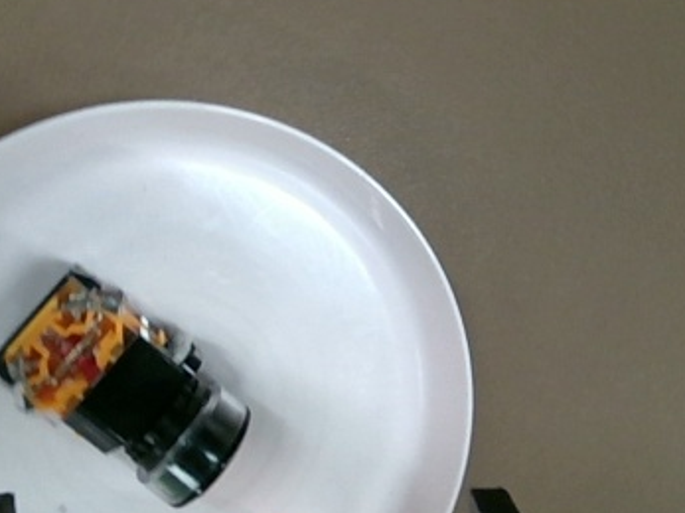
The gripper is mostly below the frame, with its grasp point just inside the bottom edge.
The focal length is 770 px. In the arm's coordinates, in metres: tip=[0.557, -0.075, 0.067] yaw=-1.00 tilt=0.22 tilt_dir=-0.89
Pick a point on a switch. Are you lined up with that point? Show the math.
Switch: at (119, 385)
Where the gripper would land: (217, 438)
Offset right in the picture ≈ -0.025 m
Offset up in the picture ≈ 0.015 m
Picture right, in the arm's axes = (cos(yaw), sin(yaw)) = (cos(-1.00), sin(-1.00)) = (0.540, -0.841)
Picture up, in the arm's axes = (-sin(yaw), cos(yaw)) = (0.841, 0.540)
Move = offset right · picture right + offset up · picture up = -0.025 · (0.540, -0.841) + 0.015 · (0.841, 0.540) = (-0.001, 0.029) m
Goal = tip + move = (0.557, -0.075) + (-0.001, 0.029) = (0.556, -0.046) m
Length of the move = √((-0.001)² + 0.029²) = 0.029 m
Lined up (within 0.02 m)? 0.029 ≥ 0.02, so no
